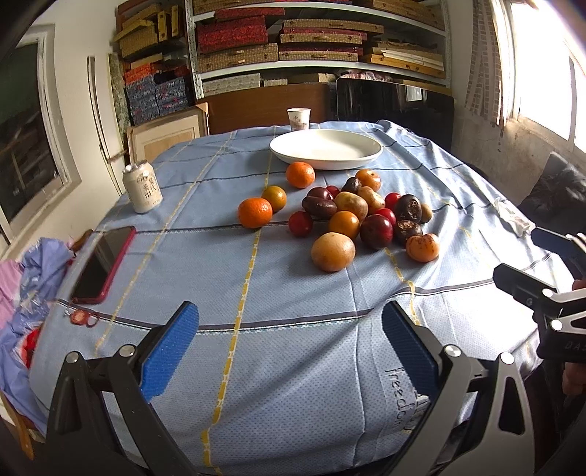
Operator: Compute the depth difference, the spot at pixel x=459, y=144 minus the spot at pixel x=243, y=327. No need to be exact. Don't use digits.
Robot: One hundred thirteen centimetres.
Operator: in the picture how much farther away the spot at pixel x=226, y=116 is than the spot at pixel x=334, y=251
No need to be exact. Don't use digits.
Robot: One hundred ten centimetres.
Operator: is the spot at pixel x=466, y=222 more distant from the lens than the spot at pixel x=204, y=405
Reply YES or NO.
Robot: YES.
